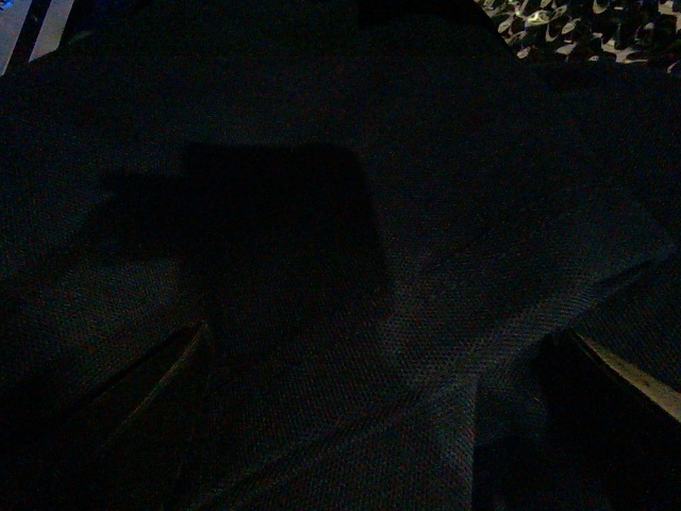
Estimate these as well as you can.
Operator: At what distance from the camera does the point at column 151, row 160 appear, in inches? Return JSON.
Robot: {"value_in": 4.9}
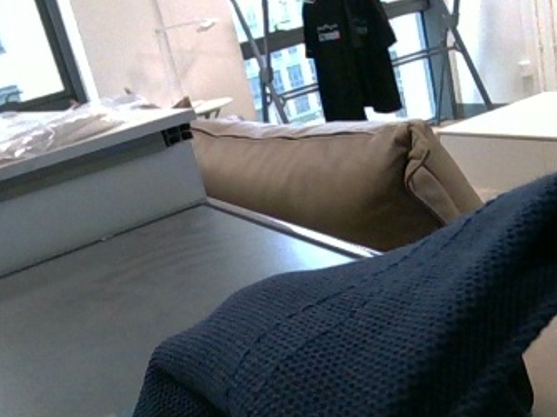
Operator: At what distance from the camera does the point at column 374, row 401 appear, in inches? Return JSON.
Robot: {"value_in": 2.5}
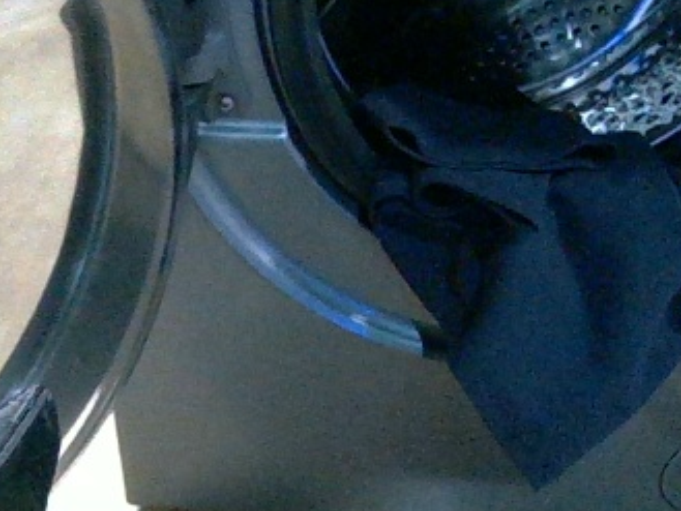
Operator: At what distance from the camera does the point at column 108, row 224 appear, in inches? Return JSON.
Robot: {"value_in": 15.8}
